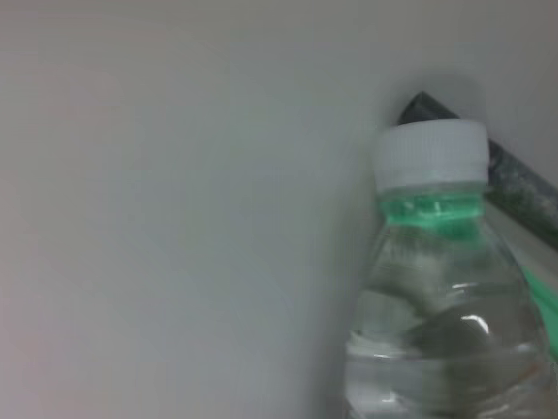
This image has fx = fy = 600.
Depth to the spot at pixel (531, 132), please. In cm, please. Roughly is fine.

20 centimetres

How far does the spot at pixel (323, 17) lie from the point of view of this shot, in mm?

195 millimetres

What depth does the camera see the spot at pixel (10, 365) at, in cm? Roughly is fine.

18 centimetres

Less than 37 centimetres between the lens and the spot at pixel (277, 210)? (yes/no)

yes

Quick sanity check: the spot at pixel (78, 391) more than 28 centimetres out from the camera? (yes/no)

no

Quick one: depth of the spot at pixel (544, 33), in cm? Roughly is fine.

20 centimetres

